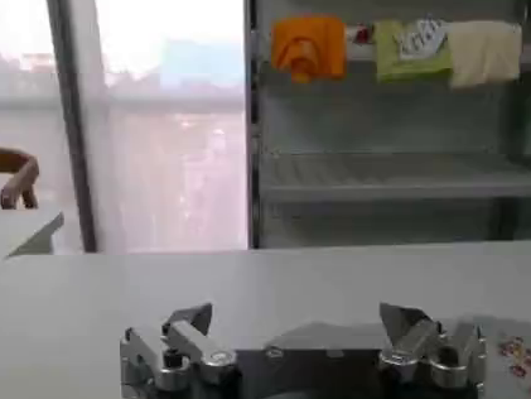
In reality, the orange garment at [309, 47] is 182 millimetres wide.
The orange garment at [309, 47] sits 1011 millimetres from the camera.
